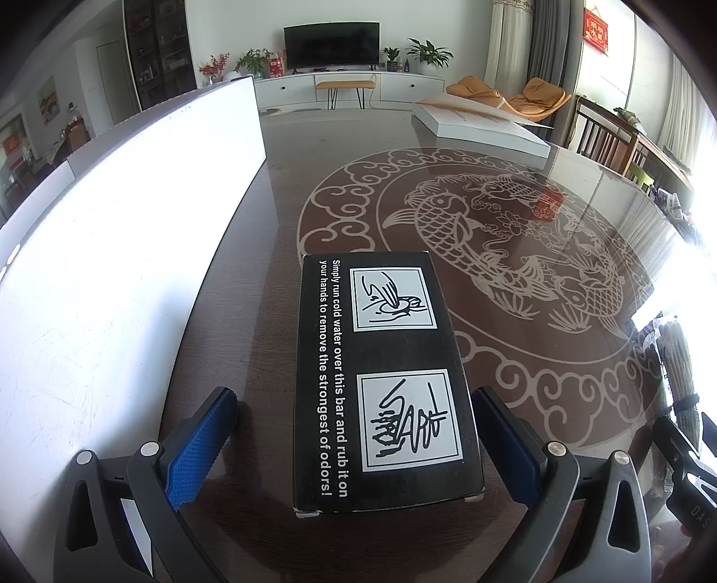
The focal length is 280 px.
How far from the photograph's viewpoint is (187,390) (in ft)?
0.39

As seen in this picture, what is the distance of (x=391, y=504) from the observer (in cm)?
6.2

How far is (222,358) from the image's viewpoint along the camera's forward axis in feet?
0.43

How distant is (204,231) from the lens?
157 mm

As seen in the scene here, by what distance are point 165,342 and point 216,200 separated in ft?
0.35

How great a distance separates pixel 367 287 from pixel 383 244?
0.244 ft

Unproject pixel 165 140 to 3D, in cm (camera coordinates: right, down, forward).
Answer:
(-9.2, -8.4, 9.3)

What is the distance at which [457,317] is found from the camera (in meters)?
0.14

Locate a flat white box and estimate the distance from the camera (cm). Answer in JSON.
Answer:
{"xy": [479, 123], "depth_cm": 31.8}

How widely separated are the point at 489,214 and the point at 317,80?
8.632 ft

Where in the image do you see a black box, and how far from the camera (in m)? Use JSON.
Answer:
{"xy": [381, 381], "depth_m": 0.089}

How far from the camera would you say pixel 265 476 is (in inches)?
3.87

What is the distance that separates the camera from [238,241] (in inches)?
7.28

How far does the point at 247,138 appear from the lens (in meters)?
0.21

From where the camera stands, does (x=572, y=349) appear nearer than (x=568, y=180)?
Yes

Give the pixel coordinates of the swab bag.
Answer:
[676, 372]

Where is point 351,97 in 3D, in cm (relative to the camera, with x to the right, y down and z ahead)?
(0.1, -193.1, 194.4)

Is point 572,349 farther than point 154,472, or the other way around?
point 572,349

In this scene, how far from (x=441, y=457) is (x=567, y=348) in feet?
0.40

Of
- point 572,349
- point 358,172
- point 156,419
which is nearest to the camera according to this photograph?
point 156,419
